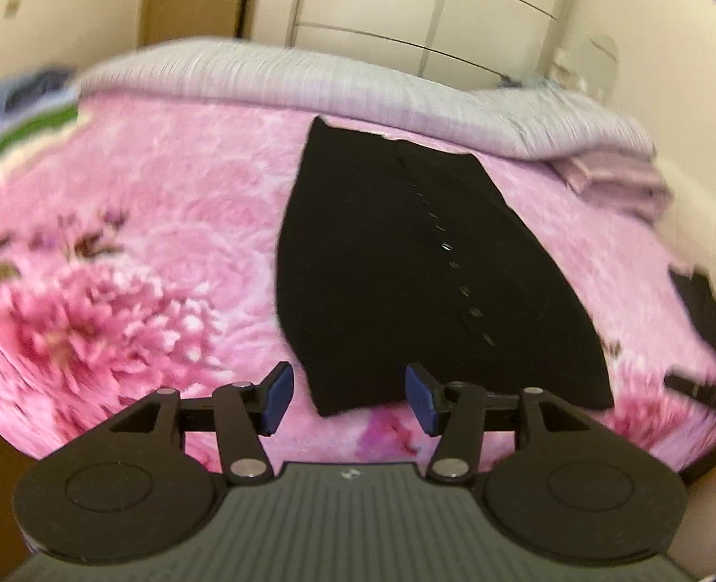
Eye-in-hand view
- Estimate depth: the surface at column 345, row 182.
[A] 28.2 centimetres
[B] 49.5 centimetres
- B
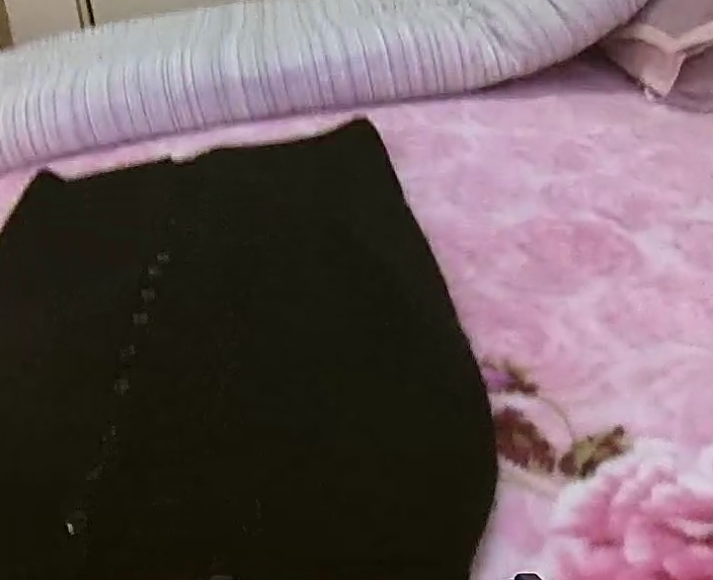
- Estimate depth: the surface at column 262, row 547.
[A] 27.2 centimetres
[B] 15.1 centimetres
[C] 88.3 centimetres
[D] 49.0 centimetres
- A
